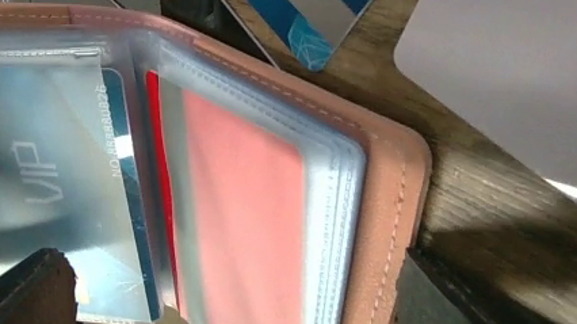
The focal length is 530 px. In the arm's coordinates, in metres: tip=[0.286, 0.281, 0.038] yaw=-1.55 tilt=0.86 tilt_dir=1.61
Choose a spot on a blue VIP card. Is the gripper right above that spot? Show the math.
Blue VIP card: at (37, 144)
Spot straight below the gripper: (300, 239)
Error right in the image ≈ -0.072 m
Error up in the image ≈ -0.002 m
Image right, in the arm's axes = (cos(yaw), sin(yaw)) = (cos(-1.55), sin(-1.55)) = (0.021, -1.000)
Image up, in the arm's axes = (-sin(yaw), cos(yaw)) = (1.000, 0.021)
Move = error right × image right + error up × image up = -0.072 × (0.021, -1.000) + (-0.002) × (1.000, 0.021) = (-0.004, 0.072) m
New position = tip + move = (0.286, 0.281) + (-0.004, 0.072) = (0.282, 0.353) m
Distance to move = √((-0.004)² + 0.072²) = 0.072 m
Lined up (within 0.02 m)? 0.072 ≥ 0.02, so no
